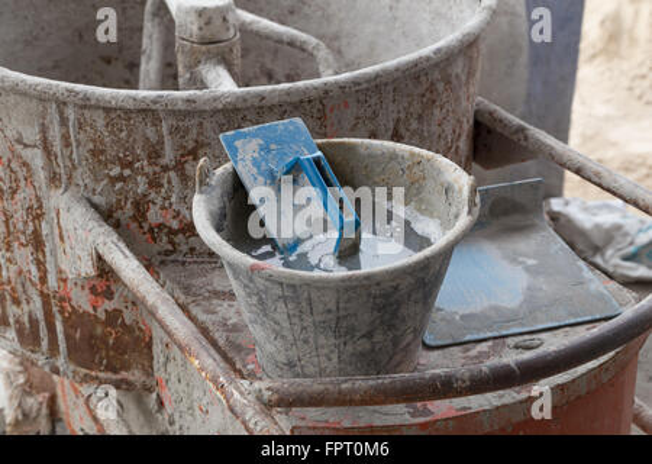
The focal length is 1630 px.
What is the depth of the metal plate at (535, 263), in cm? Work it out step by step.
Endpoints: (432, 311), (621, 311)
Physical size ~ 24.1 cm
Size in the image = 621 - 432 = 189 px
Depth = focal length * physical size / size in the image = 1630 * 24.1 / 189 = 207.8 cm
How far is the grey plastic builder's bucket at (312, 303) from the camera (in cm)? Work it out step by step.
Endpoints: (192, 218), (477, 218)
Physical size ~ 32.0 cm
Size in the image = 477 - 192 = 285 px
Depth = focal length * physical size / size in the image = 1630 * 32.0 / 285 = 183.0 cm
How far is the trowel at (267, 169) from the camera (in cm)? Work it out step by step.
Endpoints: (267, 122), (340, 256)
Physical size ~ 17.7 cm
Size in the image = sqrt((340 - 267)**2 + (256 - 122)**2) = 153 px
Depth = focal length * physical size / size in the image = 1630 * 17.7 / 153 = 188.6 cm
